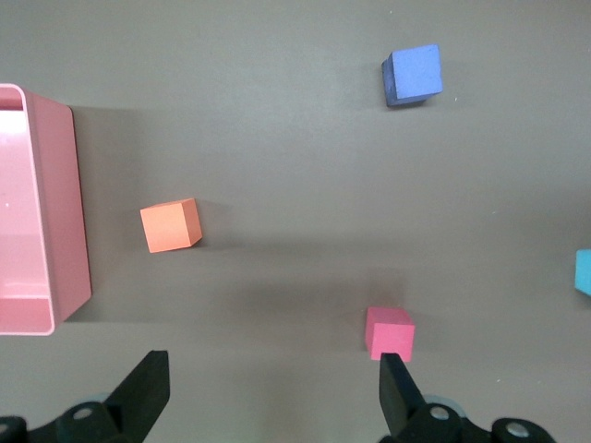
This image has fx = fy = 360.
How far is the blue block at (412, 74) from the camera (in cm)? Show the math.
Actual size ≈ 6.3 cm
Opposite edges: (408, 49), (417, 100)
Size in pixels = √((417 − 408)² + (100 − 49)²) = 52 px
Depth = focal length × actual size ÷ size in pixels = 360 × 6.3 ÷ 52 = 43.6 cm
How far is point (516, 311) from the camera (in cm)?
57.2
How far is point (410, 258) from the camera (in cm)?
55.9
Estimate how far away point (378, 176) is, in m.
0.536
